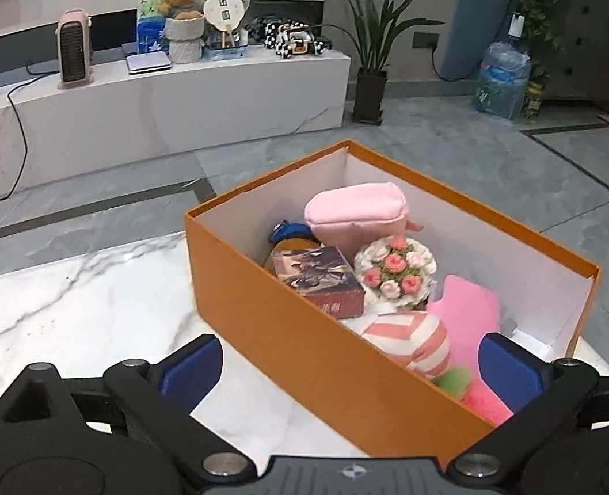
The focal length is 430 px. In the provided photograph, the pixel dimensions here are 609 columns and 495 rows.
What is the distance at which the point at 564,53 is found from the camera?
1.968 meters

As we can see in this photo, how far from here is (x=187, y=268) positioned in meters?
0.447

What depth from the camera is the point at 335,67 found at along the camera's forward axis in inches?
60.47

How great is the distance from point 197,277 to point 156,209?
921 mm

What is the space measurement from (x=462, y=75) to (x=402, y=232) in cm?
218.9

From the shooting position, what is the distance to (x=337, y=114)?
5.491ft

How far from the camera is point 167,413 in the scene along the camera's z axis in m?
0.079

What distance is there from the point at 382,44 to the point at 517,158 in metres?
0.762

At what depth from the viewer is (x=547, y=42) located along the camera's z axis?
1884mm

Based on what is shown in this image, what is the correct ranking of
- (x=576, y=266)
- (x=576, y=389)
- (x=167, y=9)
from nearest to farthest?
(x=576, y=389) → (x=576, y=266) → (x=167, y=9)

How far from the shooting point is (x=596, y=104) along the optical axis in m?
2.648

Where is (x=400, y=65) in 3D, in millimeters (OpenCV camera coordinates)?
(469, -914, 1990)

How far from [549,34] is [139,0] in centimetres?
201.0

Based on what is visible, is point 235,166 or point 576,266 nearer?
point 576,266

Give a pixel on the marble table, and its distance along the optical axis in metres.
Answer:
(34, 313), 0.377 metres

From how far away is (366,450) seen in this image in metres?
0.297

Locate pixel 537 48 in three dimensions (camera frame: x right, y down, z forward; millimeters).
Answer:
(1263, -1113, 1944)

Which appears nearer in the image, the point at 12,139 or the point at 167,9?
the point at 12,139
